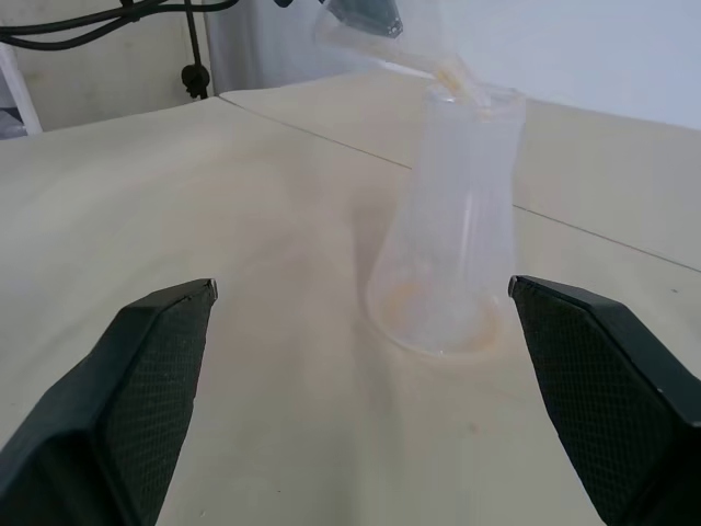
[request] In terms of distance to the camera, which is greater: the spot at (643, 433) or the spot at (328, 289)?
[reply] the spot at (328, 289)
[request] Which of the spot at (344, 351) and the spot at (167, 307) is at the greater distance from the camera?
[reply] the spot at (344, 351)
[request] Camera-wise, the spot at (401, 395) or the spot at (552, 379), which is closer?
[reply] the spot at (552, 379)
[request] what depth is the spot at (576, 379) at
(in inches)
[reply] 2.9 in
